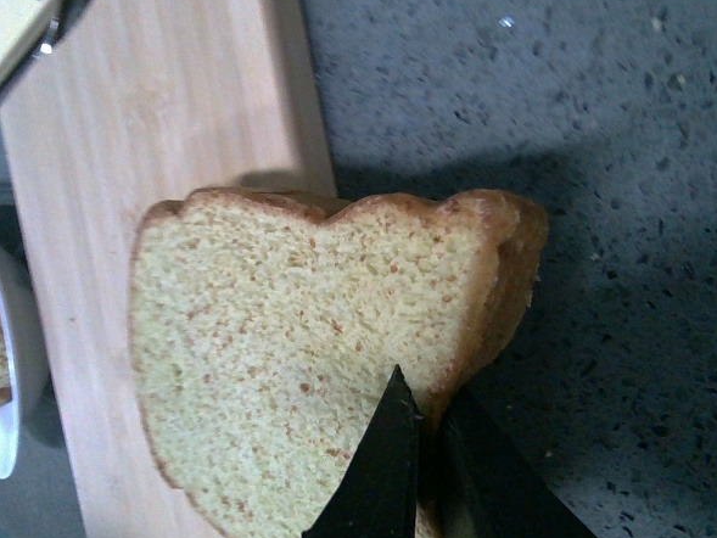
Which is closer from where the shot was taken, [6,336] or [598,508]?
[598,508]

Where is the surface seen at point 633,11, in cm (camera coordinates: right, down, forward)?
(5.3, -5.0, 9.1)

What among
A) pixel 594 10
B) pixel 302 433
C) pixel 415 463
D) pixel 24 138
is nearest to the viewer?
pixel 415 463

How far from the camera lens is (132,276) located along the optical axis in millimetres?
164

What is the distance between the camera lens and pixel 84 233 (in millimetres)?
228

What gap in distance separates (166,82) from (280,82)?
0.186ft

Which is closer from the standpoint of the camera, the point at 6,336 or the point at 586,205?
the point at 586,205

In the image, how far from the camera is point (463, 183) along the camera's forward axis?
0.391ft

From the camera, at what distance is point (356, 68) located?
13.4 cm

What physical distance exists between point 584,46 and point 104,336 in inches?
8.91

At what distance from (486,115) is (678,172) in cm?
4.3

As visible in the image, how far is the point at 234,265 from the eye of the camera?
0.418 ft

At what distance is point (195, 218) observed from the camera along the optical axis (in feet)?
0.448

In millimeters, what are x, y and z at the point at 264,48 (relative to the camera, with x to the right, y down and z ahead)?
(-26, -62, 136)

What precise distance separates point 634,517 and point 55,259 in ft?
0.893

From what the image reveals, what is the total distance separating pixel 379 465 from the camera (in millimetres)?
70

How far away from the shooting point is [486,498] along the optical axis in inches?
2.53

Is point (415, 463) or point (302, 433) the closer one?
point (415, 463)

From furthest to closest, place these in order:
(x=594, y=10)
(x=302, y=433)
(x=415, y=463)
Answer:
1. (x=302, y=433)
2. (x=594, y=10)
3. (x=415, y=463)

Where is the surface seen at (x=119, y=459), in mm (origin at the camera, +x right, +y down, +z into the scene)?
(-117, 93, 238)

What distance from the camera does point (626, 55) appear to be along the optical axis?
3.68 inches

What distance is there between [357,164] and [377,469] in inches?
3.54

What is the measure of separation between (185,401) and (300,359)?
5.7cm
